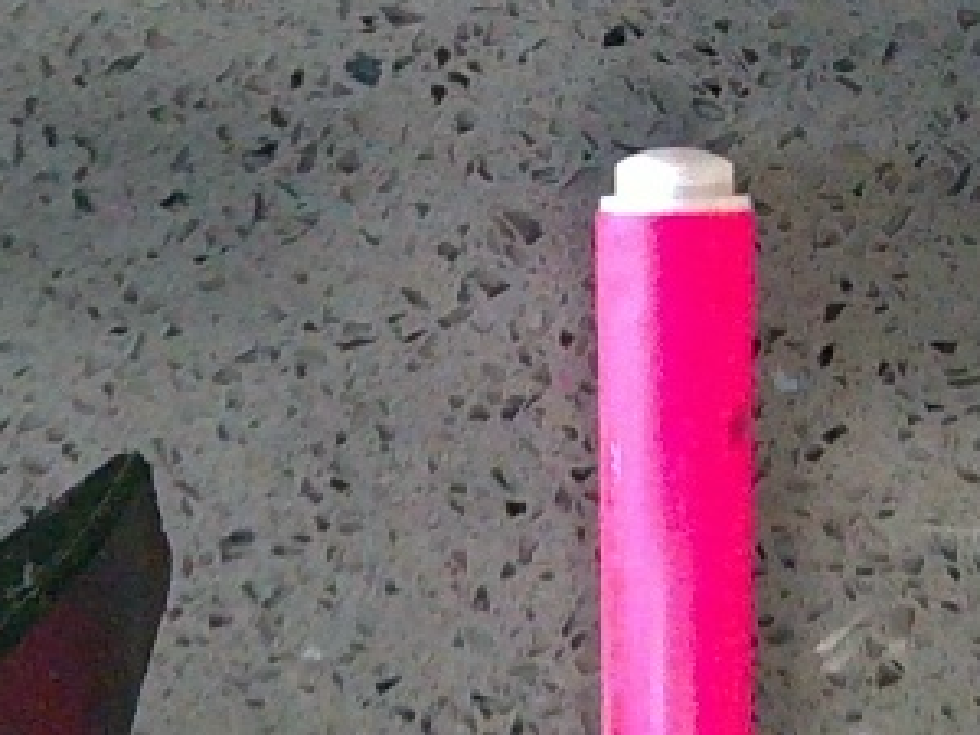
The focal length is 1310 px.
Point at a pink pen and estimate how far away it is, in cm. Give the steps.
Location: (671, 227)
Opposite edges: (602, 563), (752, 563)
Span in pixels = 752 − 602 = 150 px
Real span ≈ 1.5 cm
Depth = focal length × real span / span in pixels = 1310 × 1.5 / 150 = 13.1 cm
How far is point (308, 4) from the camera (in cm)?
13.9
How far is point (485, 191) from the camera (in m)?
0.138
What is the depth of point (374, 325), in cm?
13.9
